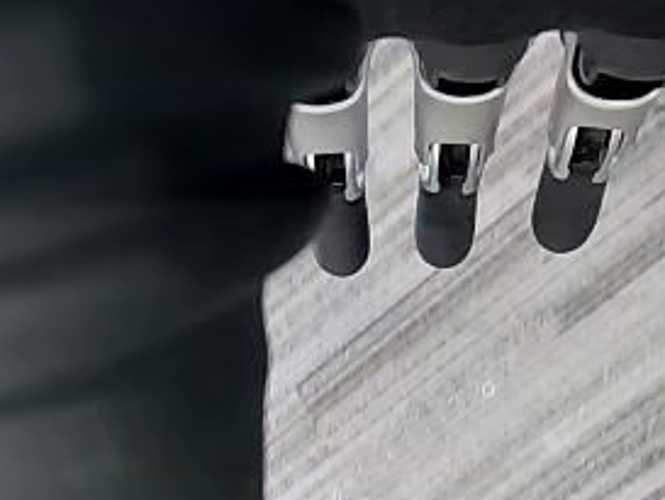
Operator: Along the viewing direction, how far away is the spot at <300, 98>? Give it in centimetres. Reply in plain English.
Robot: 6.5 cm or so.
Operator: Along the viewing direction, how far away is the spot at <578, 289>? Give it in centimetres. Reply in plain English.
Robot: 55.2 cm or so.
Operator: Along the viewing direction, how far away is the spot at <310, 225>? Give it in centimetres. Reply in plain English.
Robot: 6.7 cm or so.
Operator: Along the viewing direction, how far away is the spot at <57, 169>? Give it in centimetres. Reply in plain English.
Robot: 4.8 cm or so.
